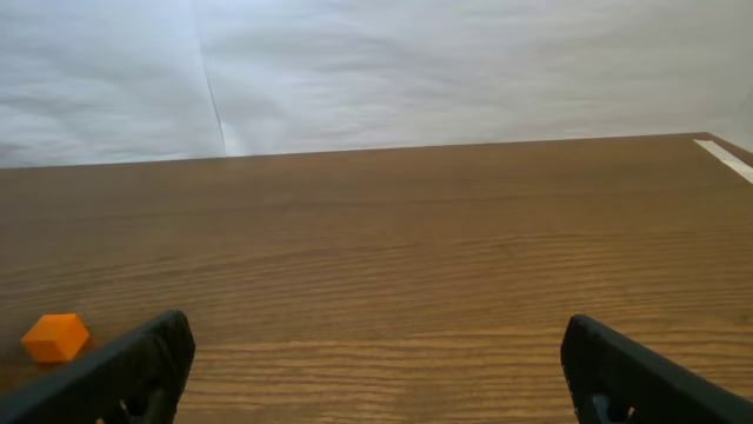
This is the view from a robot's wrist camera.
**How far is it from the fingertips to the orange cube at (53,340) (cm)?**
32.6

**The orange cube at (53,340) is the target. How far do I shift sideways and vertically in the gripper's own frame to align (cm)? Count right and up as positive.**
-25.3, -15.2

